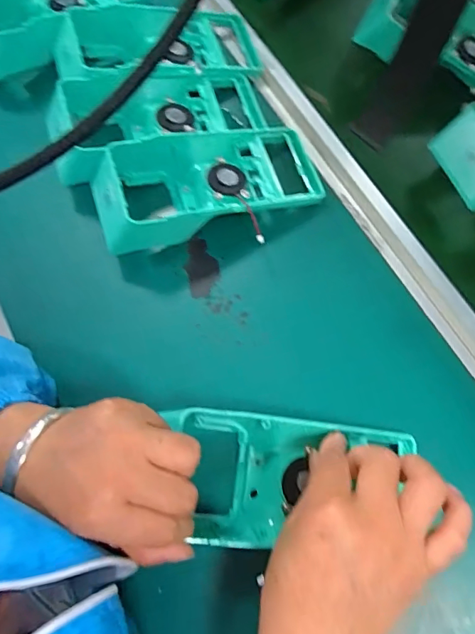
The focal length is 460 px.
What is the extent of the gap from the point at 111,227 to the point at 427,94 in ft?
1.097

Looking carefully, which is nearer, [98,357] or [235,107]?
[98,357]

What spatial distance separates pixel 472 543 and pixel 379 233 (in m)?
0.255

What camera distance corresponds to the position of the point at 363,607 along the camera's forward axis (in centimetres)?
22.6

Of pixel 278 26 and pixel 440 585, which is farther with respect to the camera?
pixel 278 26

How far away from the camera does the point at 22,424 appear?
0.959 ft

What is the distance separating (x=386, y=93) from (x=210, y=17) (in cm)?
19.4

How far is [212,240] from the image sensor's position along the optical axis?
1.337 ft

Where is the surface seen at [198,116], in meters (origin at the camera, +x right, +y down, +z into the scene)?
(-0.034, -0.187, 0.435)

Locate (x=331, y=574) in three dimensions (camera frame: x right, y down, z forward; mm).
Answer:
(48, 131, 228)

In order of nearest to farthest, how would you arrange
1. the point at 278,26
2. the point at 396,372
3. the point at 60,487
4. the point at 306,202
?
1. the point at 60,487
2. the point at 396,372
3. the point at 306,202
4. the point at 278,26

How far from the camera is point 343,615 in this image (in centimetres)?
22.4

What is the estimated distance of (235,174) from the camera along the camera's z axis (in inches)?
15.96

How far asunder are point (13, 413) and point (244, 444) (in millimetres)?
155

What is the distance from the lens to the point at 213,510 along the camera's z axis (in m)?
0.328

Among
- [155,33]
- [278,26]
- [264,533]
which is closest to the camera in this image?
[264,533]

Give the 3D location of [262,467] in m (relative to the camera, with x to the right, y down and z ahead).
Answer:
(0.019, 0.108, 0.328)

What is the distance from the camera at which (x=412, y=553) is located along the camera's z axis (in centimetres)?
23.4

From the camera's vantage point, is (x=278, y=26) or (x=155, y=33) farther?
(x=278, y=26)

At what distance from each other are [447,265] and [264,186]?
0.175 metres

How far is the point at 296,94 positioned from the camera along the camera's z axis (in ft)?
1.527

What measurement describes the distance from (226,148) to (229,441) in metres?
0.252

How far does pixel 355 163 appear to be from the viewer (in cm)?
43.7
